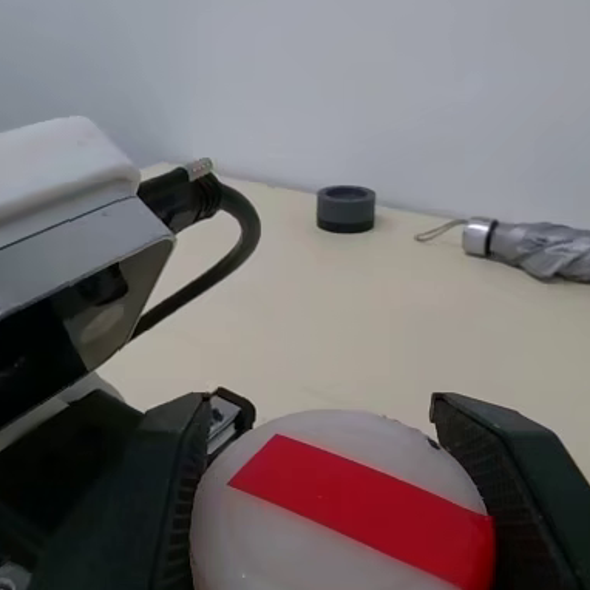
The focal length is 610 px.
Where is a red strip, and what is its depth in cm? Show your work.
Pixel: (444, 539)
Edges: (271, 440), (488, 589)
Size in the image = √((488 − 271)² + (589 − 440)²) = 263 px
Real size ≈ 3.4 cm
Distance = focal length × real size ÷ size in the image = 610 × 3.4 ÷ 263 = 7.9 cm
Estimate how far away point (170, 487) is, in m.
0.072
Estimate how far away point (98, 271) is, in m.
0.097
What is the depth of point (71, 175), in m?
0.102
